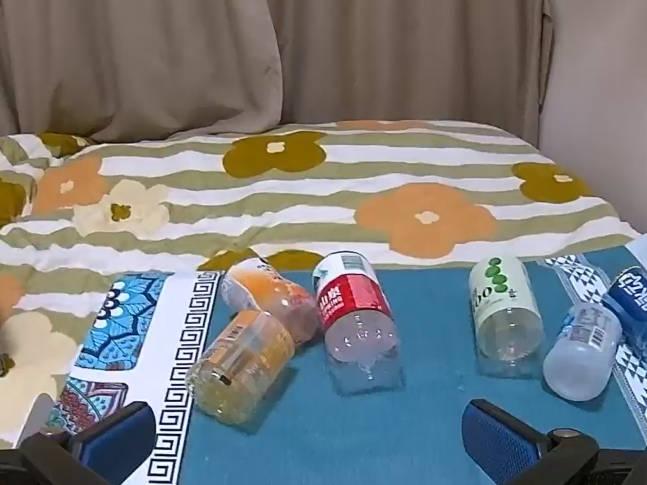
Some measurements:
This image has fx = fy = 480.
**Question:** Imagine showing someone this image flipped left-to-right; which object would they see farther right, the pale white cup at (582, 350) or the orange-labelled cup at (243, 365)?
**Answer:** the orange-labelled cup

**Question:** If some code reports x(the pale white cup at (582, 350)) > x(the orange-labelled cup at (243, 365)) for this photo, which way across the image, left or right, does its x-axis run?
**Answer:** right

